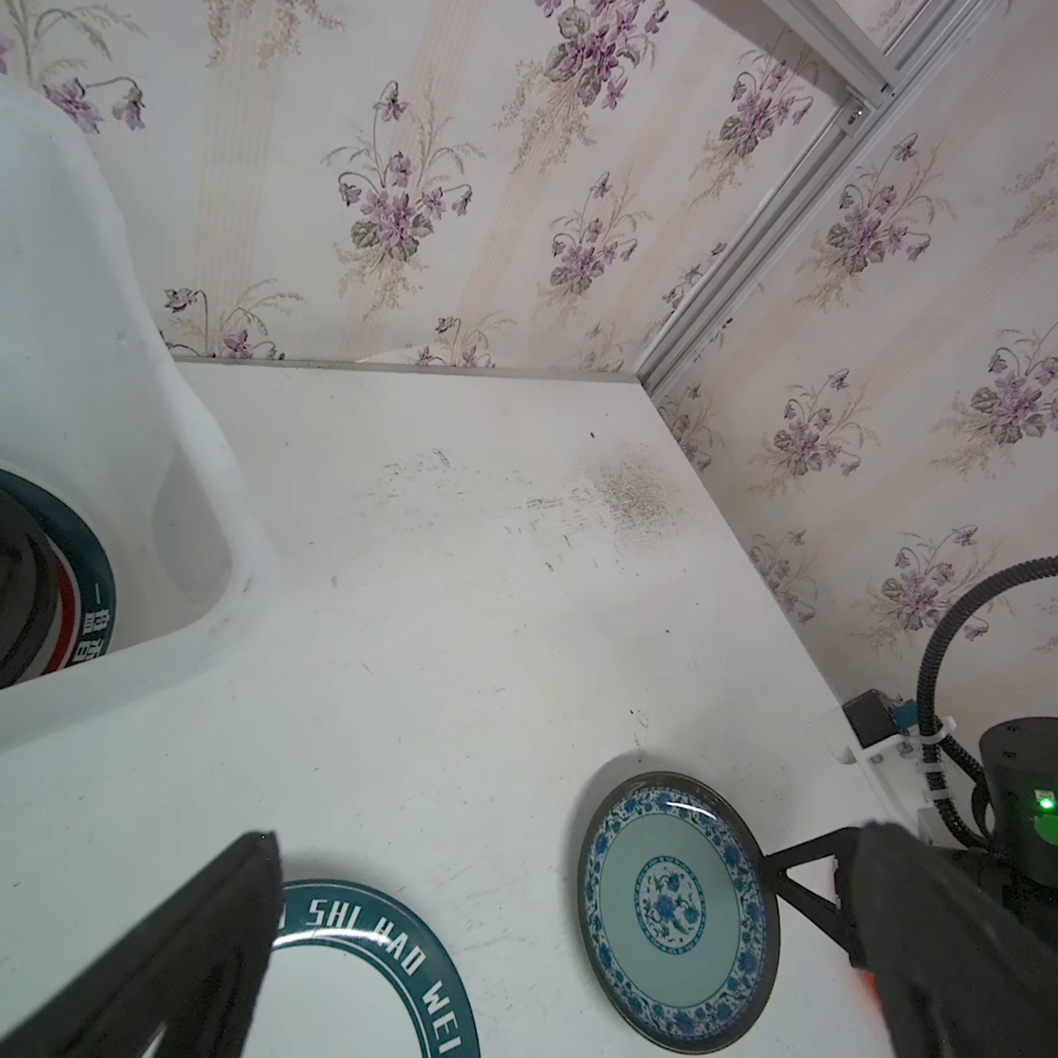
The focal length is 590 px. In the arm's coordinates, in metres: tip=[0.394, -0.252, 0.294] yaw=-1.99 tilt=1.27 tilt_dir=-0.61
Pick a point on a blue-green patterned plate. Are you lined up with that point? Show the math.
Blue-green patterned plate: at (676, 897)
Where the gripper would land if lowered straight down: (265, 1020)
Offset right in the picture ~ 0.249 m
Offset up in the picture ~ 0.074 m
Picture right, in the arm's axes = (cos(yaw), sin(yaw)) = (cos(-1.99), sin(-1.99)) = (-0.407, -0.913)
Picture up, in the arm's axes = (-sin(yaw), cos(yaw)) = (0.913, -0.407)
Move = offset right * picture right + offset up * picture up = 0.249 * (-0.407, -0.913) + 0.074 * (0.913, -0.407) = (-0.034, -0.257) m
Target = tip + move = (0.394, -0.252) + (-0.034, -0.257) = (0.360, -0.509) m
Length of the move = sqrt((-0.034)**2 + (-0.257)**2) = 0.259 m
Lined up (within 0.02 m)? 0.259 >= 0.02, so no
